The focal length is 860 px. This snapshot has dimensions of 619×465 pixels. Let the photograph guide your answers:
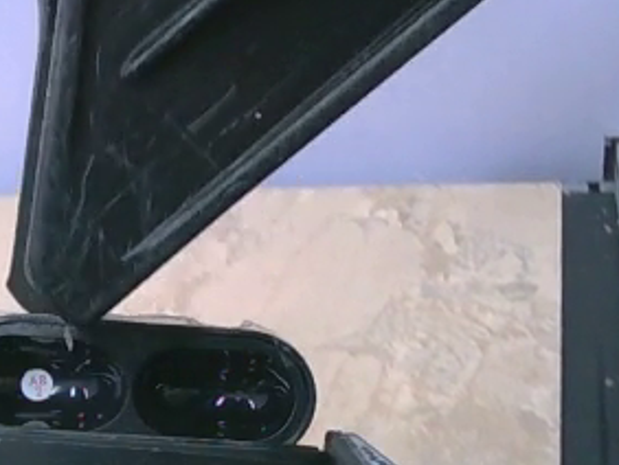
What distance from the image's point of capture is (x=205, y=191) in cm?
12.3

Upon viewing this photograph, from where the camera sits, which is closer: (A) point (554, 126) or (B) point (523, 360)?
(B) point (523, 360)

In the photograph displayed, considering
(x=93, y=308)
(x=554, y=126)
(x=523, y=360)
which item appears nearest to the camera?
(x=93, y=308)

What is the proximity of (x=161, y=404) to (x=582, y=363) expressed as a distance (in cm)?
39.8

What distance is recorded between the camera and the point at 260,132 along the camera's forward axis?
125mm

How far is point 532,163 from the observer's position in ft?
2.412

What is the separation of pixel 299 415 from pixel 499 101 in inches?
23.87

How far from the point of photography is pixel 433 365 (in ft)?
1.646

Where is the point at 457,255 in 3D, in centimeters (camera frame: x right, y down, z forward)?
(9.8, 1.7, 60.8)

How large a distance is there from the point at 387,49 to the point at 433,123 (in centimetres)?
61.5

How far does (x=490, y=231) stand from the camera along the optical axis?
2.068ft

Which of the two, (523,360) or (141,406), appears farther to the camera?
(523,360)

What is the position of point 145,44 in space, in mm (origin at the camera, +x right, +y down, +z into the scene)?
(-23, -26, 120)

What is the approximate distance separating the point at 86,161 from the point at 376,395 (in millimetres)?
383

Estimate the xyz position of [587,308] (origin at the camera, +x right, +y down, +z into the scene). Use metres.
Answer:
(0.164, 0.047, 0.541)

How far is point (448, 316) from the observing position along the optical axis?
54.4 cm

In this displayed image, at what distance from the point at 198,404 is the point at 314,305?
0.429 metres

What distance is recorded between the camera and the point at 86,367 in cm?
13.3

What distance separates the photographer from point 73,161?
0.388 feet

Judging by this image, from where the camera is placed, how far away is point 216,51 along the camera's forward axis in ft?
0.403

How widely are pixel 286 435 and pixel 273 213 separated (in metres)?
0.557

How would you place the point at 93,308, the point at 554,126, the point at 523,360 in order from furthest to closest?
the point at 554,126 > the point at 523,360 > the point at 93,308
